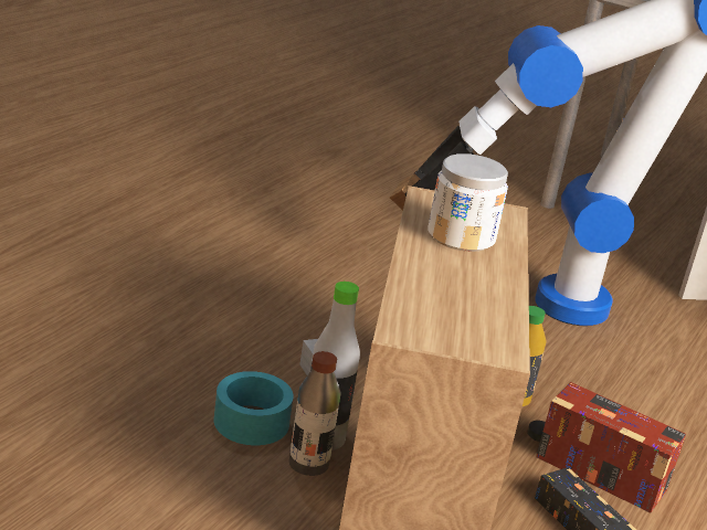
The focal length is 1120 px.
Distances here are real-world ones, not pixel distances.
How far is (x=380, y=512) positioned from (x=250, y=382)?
0.348m

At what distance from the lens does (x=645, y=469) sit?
1.444 meters

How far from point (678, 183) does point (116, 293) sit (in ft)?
4.484

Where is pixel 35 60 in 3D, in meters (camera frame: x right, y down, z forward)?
(-0.750, -0.484, 2.657)

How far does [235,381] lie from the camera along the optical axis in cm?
151.4

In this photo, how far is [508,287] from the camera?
1.305 m

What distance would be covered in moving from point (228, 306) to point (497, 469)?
691mm

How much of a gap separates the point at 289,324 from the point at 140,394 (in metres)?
0.304

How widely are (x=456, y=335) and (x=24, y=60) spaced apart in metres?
1.790

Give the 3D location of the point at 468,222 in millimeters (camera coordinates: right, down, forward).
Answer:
(138, -51, 1349)

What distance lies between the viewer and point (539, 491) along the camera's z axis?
144.3cm

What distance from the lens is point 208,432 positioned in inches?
58.28

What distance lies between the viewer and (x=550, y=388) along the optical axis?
169.6 centimetres

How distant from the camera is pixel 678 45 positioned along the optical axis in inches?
66.97

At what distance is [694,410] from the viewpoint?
5.572 feet

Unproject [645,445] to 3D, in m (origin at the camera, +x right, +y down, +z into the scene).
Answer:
(0.372, 0.230, 1.432)

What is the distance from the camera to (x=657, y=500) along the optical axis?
1473 millimetres
